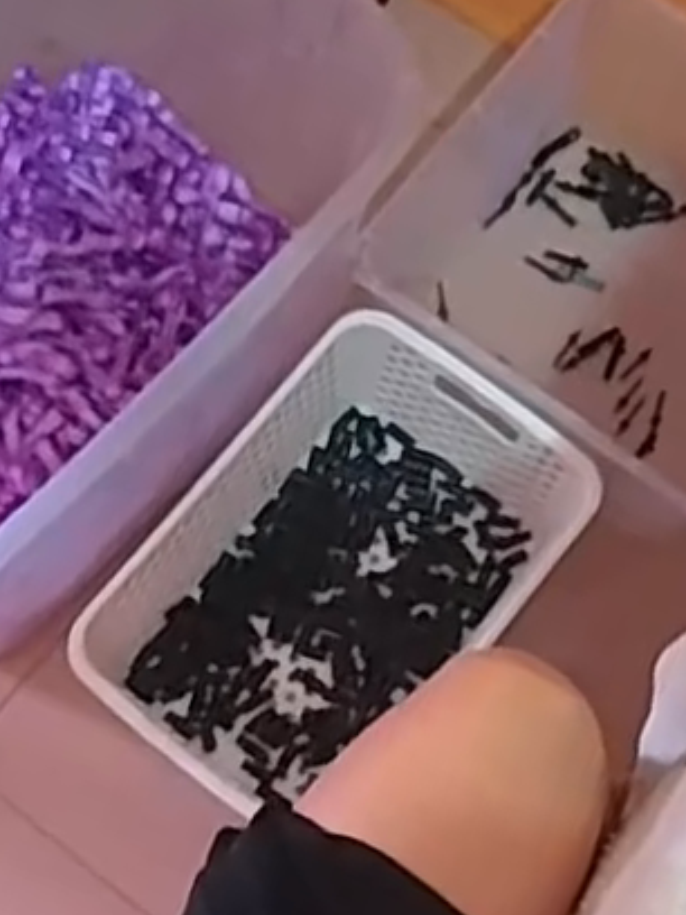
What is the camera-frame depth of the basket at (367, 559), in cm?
89.5
